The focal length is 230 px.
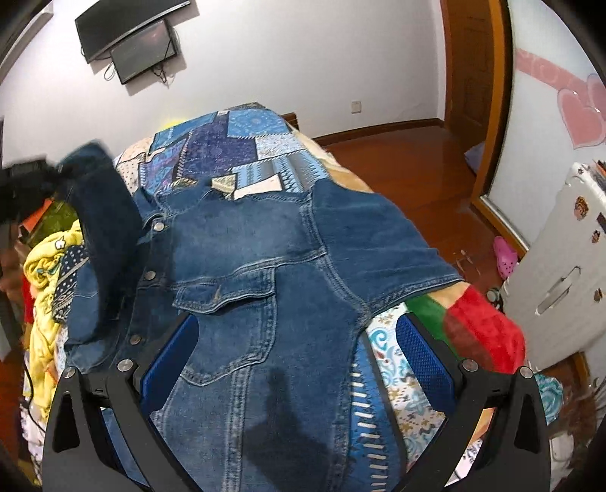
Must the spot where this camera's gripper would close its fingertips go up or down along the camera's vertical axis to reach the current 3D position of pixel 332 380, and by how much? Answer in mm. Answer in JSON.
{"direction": "down", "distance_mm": 65}

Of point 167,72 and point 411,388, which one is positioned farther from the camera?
point 167,72

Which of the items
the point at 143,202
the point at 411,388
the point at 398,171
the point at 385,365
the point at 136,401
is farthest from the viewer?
the point at 398,171

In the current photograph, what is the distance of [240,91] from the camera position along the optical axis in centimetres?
120.4

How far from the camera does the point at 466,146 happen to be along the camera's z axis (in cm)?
134.5

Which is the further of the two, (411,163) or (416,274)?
(411,163)

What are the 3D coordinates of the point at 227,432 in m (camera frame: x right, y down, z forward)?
(-0.050, 0.135, 0.128)

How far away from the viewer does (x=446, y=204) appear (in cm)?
101.5

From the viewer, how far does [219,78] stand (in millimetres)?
1099

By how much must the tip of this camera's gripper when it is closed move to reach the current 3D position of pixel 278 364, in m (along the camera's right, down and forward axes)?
(-0.014, 0.055, 0.042)

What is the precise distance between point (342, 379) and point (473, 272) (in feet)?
2.981

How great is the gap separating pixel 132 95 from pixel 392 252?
1.664m

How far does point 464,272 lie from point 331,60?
4.826ft

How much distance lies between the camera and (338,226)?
0.276 metres

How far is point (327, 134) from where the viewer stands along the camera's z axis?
1585 millimetres

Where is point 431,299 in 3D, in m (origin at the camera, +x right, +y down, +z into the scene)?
(0.142, 0.052, 0.210)

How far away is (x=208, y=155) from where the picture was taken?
562 millimetres

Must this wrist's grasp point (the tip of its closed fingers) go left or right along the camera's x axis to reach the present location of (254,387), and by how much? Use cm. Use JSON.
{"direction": "left", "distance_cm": 3.2}

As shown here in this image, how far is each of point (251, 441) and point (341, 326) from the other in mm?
123

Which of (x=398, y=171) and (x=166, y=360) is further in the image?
(x=398, y=171)

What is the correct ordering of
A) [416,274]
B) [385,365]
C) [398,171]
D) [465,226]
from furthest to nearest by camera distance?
[398,171] > [465,226] > [416,274] > [385,365]

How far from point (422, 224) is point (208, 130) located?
3.160 ft

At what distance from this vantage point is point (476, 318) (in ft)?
0.612

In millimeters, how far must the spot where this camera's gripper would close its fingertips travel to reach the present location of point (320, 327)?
80

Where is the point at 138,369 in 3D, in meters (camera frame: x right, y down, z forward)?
(-0.056, 0.042, 0.061)

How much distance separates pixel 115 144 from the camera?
1.141 m

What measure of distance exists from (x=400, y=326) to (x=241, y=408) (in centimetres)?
12.9
